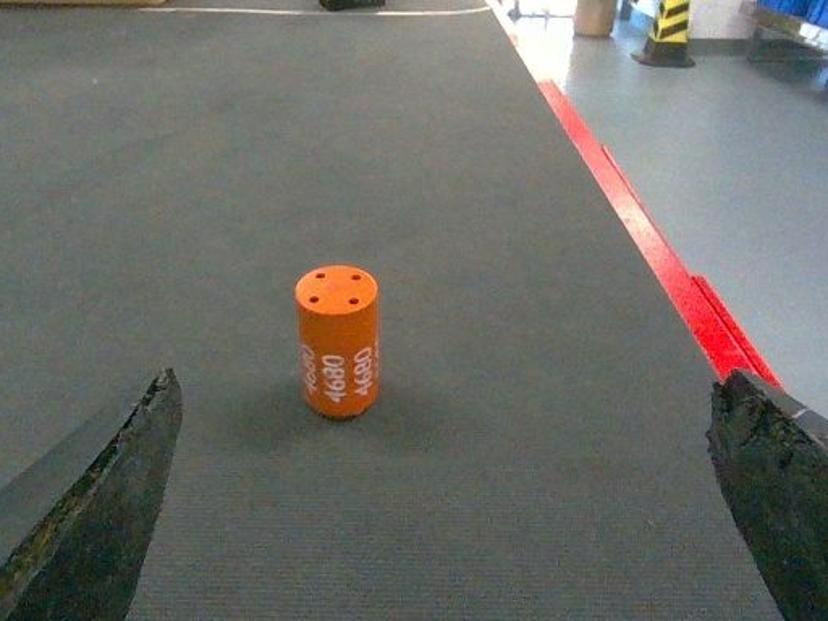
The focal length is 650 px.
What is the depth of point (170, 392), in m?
0.096
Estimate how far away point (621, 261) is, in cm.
53.1
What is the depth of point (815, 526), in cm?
7.7
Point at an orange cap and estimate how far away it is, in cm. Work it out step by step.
Position in the image: (335, 342)
Edge pixels: (337, 266), (337, 418)
Apparent size = 418 - 266 = 152 px
True size ≈ 8.7 cm
Distance from the camera = focal length × true size / apparent size = 650 × 8.7 / 152 = 37.2 cm
